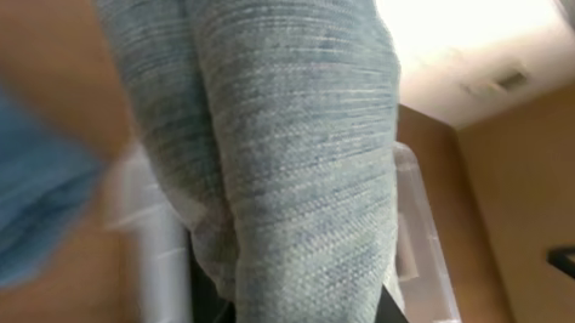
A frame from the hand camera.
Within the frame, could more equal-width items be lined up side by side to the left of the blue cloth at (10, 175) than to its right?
no

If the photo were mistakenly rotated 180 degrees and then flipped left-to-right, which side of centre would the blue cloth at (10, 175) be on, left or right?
left

